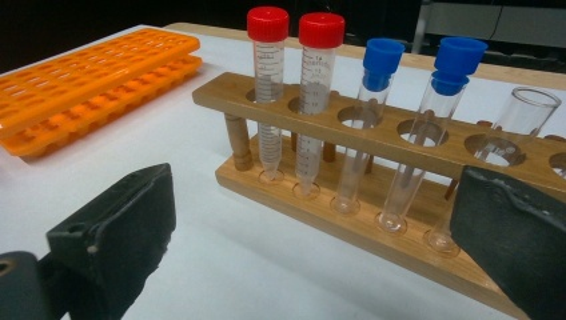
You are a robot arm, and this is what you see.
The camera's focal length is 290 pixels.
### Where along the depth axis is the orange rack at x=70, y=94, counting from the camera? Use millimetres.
The depth is 284mm.

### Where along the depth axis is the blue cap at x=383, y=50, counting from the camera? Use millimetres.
The depth is 122mm.

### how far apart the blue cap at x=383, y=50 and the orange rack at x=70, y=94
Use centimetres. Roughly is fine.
Best guess: 30cm.

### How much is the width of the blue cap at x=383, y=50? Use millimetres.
roughly 15mm

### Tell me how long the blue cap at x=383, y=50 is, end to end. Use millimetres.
Probably 23mm.

